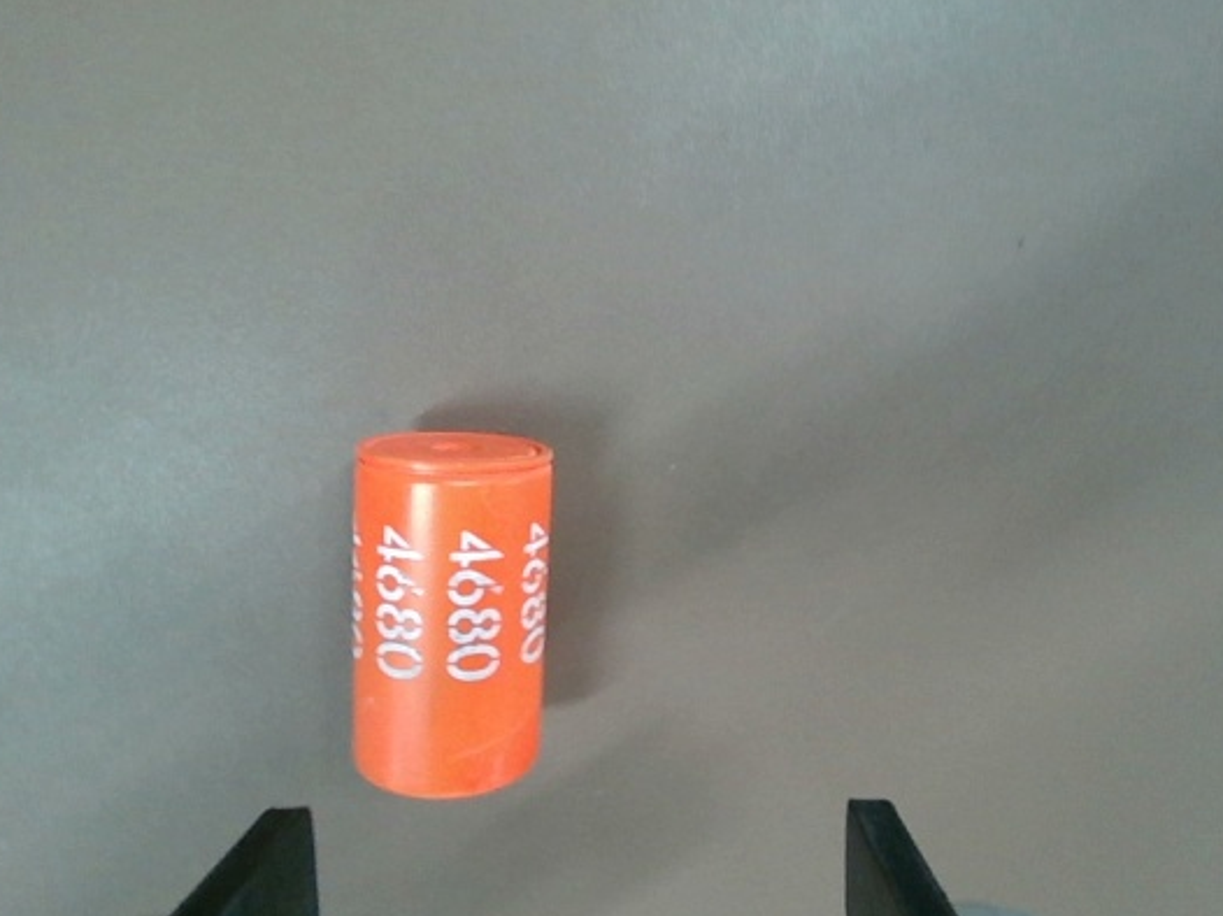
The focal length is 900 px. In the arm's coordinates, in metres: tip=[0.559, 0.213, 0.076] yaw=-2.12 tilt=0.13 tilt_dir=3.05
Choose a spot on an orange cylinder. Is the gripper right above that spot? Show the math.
Orange cylinder: at (452, 538)
Where the gripper would land: (585, 646)
Error right in the image ~ -0.027 m
Error up in the image ~ 0.043 m
Image right, in the arm's axes = (cos(yaw), sin(yaw)) = (cos(-2.12), sin(-2.12)) = (-0.522, -0.853)
Image up, in the arm's axes = (-sin(yaw), cos(yaw)) = (0.853, -0.522)
Move = error right * image right + error up * image up = -0.027 * (-0.522, -0.853) + 0.043 * (0.853, -0.522) = (0.051, 0.001) m
Goal = tip + move = (0.559, 0.213) + (0.051, 0.001) = (0.610, 0.214) m
Length of the move = sqrt(0.051**2 + 0.001**2) = 0.051 m
Lined up (within 0.02 m)? 0.051 >= 0.02, so no
